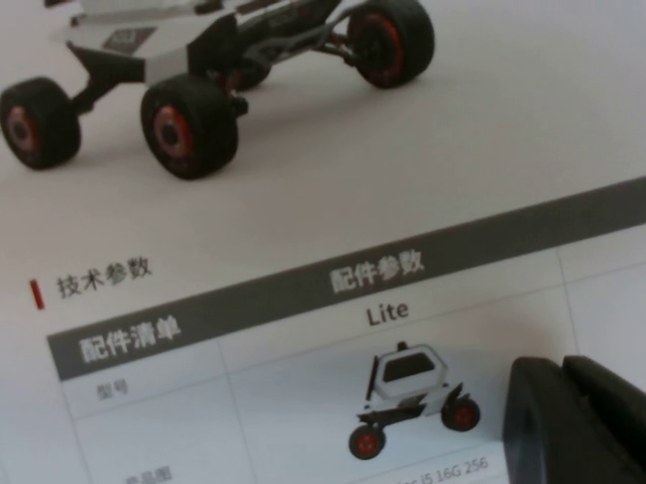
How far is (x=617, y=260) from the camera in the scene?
12.2 cm

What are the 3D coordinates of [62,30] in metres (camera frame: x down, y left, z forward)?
(-0.039, 0.046, 0.109)

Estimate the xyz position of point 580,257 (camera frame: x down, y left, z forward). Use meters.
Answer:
(0.001, -0.052, 0.122)

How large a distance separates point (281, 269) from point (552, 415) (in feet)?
0.17

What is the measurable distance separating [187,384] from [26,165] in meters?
0.05

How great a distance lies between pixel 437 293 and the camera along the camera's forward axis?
0.391 feet

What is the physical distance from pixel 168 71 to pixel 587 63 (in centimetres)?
8.1

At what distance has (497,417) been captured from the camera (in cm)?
11.9

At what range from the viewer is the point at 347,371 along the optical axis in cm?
11.7

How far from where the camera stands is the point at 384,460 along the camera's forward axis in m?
0.12

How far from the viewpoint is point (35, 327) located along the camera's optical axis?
11.1cm

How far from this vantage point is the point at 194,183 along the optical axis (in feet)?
0.38

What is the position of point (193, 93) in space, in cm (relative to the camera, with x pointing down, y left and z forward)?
(-2.8, 2.2, 10.9)

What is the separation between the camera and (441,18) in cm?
11.9

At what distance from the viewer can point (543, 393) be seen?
0.314ft

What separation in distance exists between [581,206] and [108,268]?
0.09 meters

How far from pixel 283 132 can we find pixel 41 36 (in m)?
0.05

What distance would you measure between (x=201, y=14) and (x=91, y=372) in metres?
0.07
